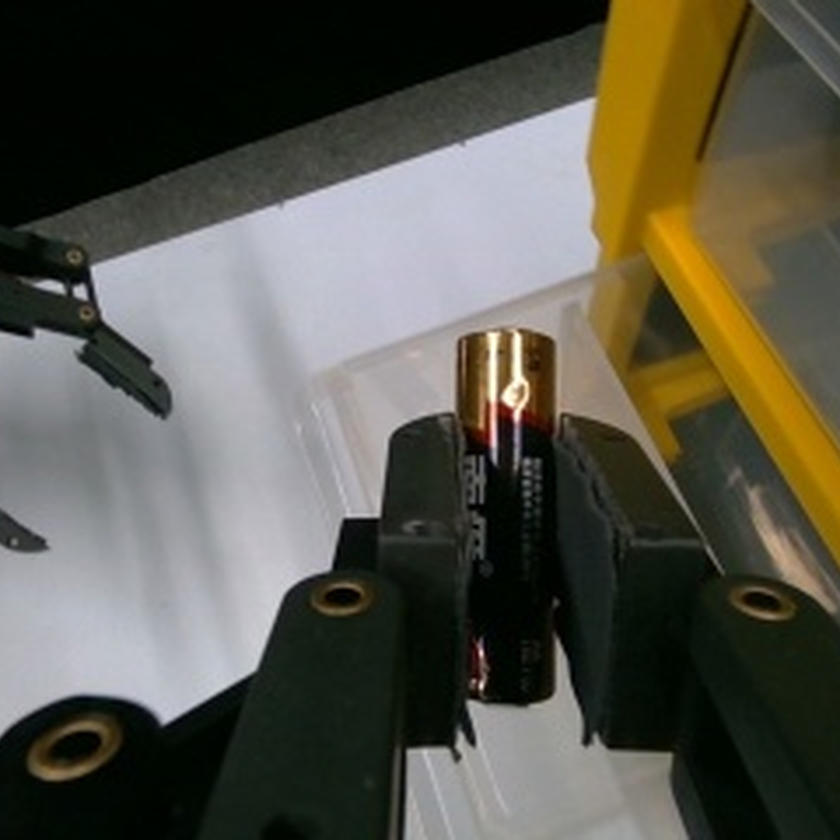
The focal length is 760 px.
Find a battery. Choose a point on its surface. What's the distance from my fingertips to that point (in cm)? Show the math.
Where the fingertips would meet: at (489, 464), depth ≈ 11.2 cm
Battery: at (505, 509), depth ≈ 9.7 cm
Ahead = object depth - fingertip depth = 9.7 - 11.2 = -1.5 cm
Right of the fingertips ≈ 0.1 cm
Down from the fingertips ≈ 0.5 cm
Total distance = sqrt(ahead^2 + right^2 + down^2) = sqrt((-1.5)^2 + 0.1^2 + 0.5^2) = 1.6 cm
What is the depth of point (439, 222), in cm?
47.3
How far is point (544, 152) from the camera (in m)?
0.496
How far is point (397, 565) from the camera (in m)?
0.074
